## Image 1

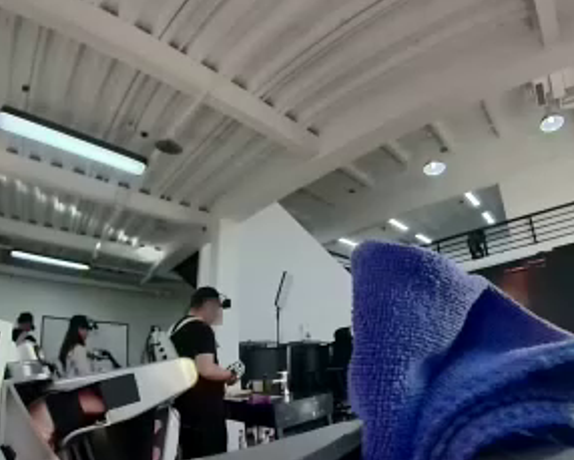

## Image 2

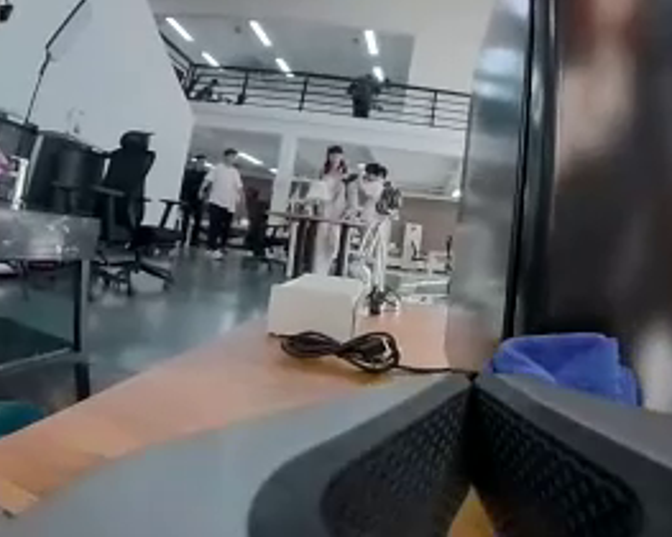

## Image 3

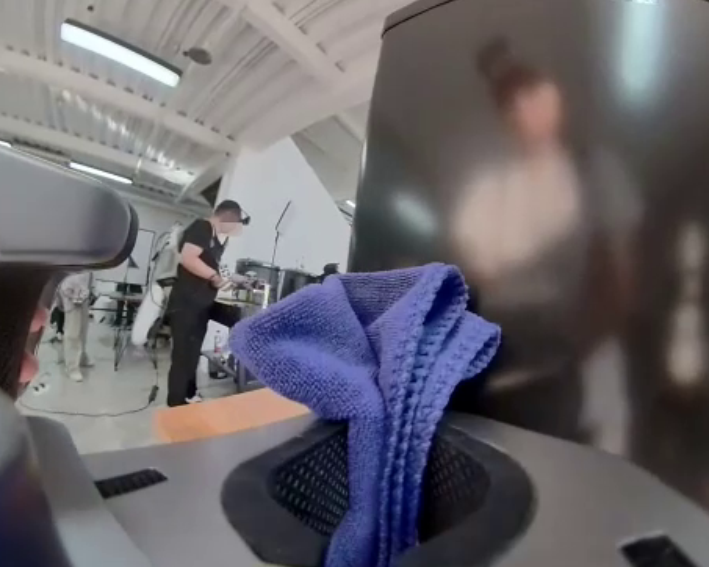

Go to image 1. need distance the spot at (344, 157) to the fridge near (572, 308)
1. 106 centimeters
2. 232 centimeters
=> 2
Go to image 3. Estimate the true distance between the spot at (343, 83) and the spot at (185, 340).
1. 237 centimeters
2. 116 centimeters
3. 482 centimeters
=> 1
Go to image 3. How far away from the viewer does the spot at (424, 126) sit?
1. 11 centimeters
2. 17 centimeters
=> 1
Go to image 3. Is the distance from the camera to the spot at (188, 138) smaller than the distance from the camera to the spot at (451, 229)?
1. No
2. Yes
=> 1
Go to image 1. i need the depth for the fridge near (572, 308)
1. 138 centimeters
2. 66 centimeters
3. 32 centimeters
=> 3
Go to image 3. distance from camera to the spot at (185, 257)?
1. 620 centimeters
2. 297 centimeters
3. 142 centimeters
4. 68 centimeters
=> 3
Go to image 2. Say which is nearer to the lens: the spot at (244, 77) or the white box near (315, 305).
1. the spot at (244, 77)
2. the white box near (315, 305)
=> 2
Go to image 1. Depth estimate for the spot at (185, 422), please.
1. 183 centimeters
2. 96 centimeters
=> 1
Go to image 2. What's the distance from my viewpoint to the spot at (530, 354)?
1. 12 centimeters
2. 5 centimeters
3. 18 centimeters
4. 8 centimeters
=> 3
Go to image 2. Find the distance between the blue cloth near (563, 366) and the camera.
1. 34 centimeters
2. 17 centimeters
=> 2
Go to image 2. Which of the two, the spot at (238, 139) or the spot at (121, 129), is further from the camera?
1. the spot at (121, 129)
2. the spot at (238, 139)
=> 2
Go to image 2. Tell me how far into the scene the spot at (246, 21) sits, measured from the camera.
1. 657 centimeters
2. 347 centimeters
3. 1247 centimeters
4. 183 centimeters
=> 1
